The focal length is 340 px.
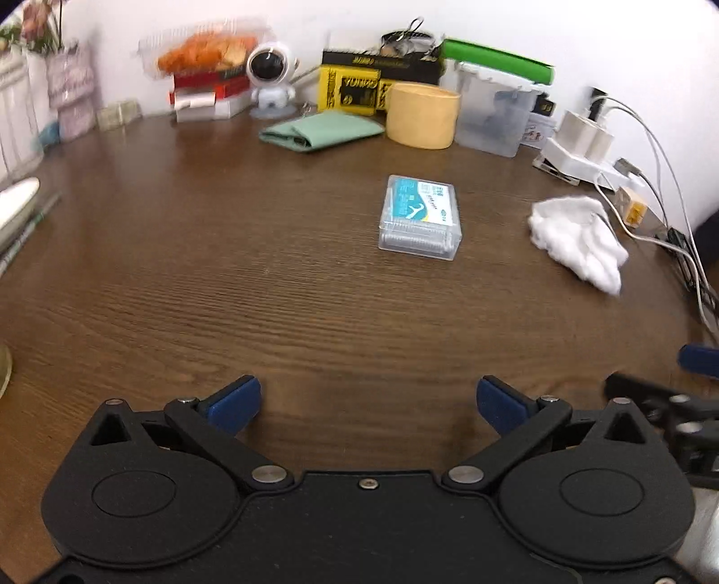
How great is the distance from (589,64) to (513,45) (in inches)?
6.56

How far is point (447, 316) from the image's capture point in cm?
20.5

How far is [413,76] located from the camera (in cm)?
43.9

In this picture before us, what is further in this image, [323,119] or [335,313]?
[323,119]

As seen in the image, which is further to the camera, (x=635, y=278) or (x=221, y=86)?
(x=221, y=86)

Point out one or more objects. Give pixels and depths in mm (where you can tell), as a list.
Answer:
- clear lidded bin [494, 119]
- folded green cloth [321, 130]: 371 mm
- yellow round tub [423, 114]: 375 mm
- clear plastic floss-pick container [420, 218]
- white power strip [578, 161]: 379 mm
- toy astronaut [270, 76]: 427 mm

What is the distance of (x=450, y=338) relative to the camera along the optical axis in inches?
7.60

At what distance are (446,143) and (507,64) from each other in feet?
0.486

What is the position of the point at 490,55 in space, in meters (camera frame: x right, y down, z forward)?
(0.159, -0.314, 0.337)

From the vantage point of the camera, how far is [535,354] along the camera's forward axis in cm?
18.8

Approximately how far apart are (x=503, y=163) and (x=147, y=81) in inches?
29.19

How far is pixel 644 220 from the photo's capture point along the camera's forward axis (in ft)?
1.217

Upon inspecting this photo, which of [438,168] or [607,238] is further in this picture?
[438,168]

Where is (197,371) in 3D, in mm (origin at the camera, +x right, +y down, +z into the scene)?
(-94, 42, 161)

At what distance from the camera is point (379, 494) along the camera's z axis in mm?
51

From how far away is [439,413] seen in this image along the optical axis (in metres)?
0.158

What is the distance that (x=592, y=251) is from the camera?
0.233 meters

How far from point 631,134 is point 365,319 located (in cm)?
74.4
